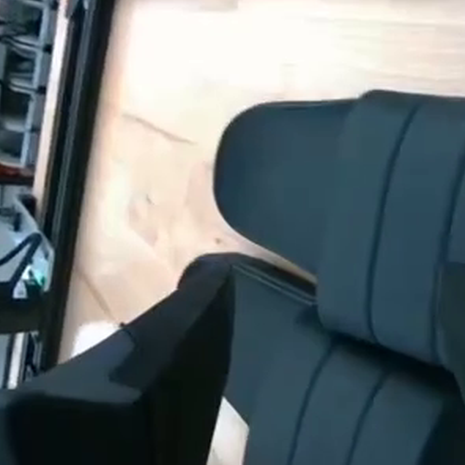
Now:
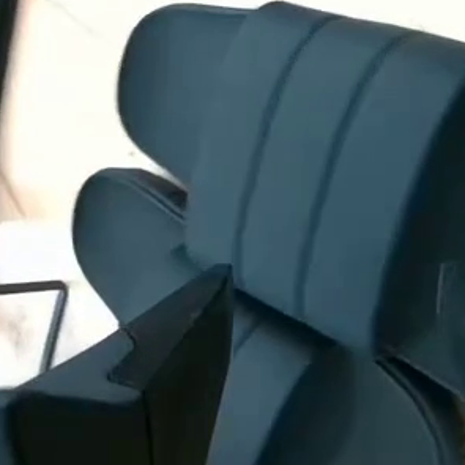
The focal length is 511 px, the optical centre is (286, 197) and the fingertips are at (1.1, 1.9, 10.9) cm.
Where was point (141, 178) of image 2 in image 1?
[240, 260]
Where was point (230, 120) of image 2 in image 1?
[350, 195]
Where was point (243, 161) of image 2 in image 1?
[366, 230]
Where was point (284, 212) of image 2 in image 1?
[410, 268]
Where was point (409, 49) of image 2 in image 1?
out of view
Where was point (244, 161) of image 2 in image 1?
[367, 230]
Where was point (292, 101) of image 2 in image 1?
[405, 171]
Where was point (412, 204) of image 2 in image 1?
out of view
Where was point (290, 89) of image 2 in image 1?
[402, 161]
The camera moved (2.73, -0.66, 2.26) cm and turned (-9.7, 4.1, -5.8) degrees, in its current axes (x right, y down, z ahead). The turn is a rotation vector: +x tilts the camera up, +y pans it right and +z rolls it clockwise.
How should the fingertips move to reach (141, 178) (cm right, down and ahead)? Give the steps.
In image 1: (240, 260)
Lens distortion: small
With the camera's turn undone = (240, 260) rotated by (9.7, -4.1, 5.8) degrees = (201, 167)
Parallax in x = 201 − 141 = 60 px
Pixels from centre = 201 − 286 = -85 px
Depth = (focal length × move right − pixels from centre × move ahead) / parallax = (511 × 2.73 − (-85) × 2.26) / 60 = (1395.03 − (-192.1)) / 60 = 1587.13 / 60 = 26.5 cm
Right of the camera = (x − centre x) × depth / focal length = (141 − 286) × 26.5 / 511 = -7.5 cm
Down from the camera = (y − centre y) × depth / focal length = (178 − 197) × 26.5 / 511 = -1.0 cm
From the fingertips = (right, down, depth) − fingertips = (-7.5, -1.0, 26.5) − (1.1, 1.9, 10.9) = (-8.6, -2.9, 15.6) cm
Between the fingers? no
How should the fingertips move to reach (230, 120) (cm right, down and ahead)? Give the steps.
In image 1: (350, 195)
Lens distortion: small
With the camera's turn undone = (350, 195) rotated by (9.7, -4.1, 5.8) degrees = (318, 113)
Parallax in x = 318 − 230 = 88 px
Pixels from centre = 318 − 286 = 32 px
Depth = (focal length × move right − pixels from centre × move ahead) / parallax = (511 × 2.73 − 32 × 2.26) / 88 = (1395.03 − 72.32) / 88 = 1322.71 / 88 = 15.0 cm
Right of the camera = (x − centre x) × depth / focal length = (230 − 286) × 15.0 / 511 = -1.6 cm
Down from the camera = (y − centre y) × depth / focal length = (120 − 197) × 15.0 / 511 = -2.3 cm
From the fingertips = (right, down, depth) − fingertips = (-1.6, -2.3, 15.0) − (1.1, 1.9, 10.9) = (-2.7, -4.2, 4.1) cm
Between the fingers? no
